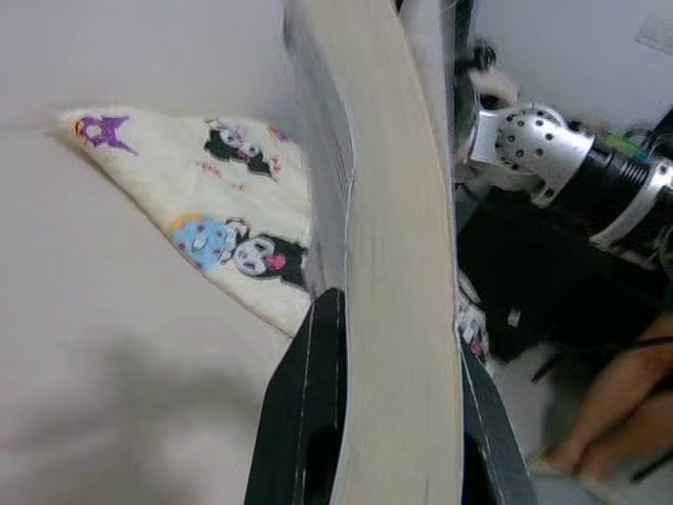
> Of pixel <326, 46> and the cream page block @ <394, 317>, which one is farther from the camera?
pixel <326, 46>
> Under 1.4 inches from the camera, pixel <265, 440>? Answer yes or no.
no
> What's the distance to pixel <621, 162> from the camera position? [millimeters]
280 millimeters
